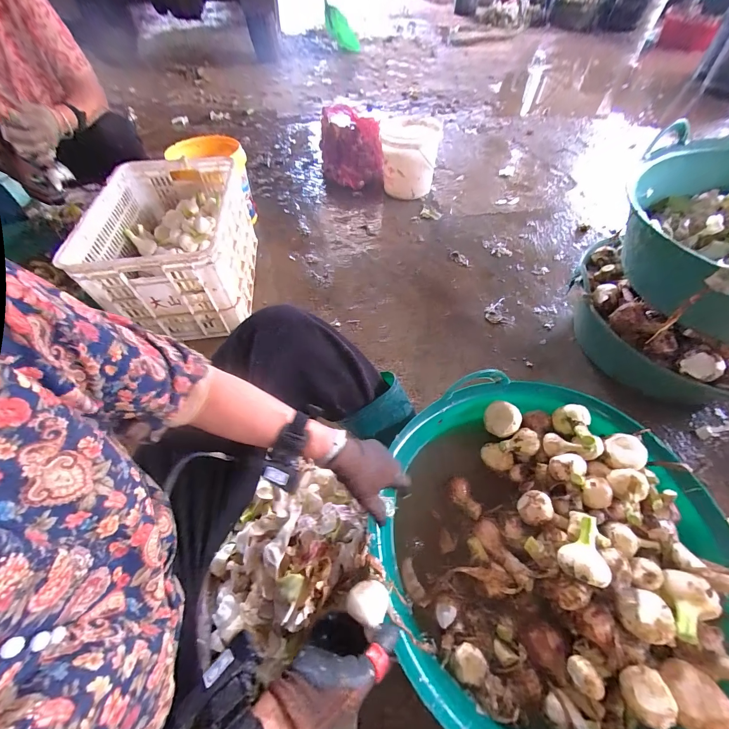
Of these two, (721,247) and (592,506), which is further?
(721,247)

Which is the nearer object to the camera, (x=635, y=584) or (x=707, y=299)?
(x=635, y=584)

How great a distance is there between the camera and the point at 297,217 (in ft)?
4.396

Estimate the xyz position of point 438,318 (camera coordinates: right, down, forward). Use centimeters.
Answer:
(22.8, -14.0, 96.4)

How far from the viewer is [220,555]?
0.583 metres

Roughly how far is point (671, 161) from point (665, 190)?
0.064 metres

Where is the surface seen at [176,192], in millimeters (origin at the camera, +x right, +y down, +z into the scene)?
(-628, -573, 1044)

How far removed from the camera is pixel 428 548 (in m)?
0.524

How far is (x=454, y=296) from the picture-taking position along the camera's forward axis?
40.95 inches

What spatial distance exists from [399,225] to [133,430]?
125.9 centimetres

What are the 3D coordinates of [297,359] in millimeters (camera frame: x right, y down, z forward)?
(-103, -8, 485)

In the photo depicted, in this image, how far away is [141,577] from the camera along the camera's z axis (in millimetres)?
234

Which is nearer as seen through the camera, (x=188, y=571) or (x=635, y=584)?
(x=188, y=571)

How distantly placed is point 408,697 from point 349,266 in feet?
3.640

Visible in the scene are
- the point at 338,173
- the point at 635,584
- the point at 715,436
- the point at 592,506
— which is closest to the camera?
the point at 635,584

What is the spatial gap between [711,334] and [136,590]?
94.1 cm

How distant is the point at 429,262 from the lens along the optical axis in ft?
3.735

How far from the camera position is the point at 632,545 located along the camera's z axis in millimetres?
463

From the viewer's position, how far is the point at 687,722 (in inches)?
14.31

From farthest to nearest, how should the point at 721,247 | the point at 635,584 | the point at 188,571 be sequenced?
the point at 721,247 > the point at 635,584 > the point at 188,571

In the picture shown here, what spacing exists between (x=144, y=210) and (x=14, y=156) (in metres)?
0.297

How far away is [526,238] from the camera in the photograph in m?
1.245

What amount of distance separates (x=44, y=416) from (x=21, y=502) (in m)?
0.046
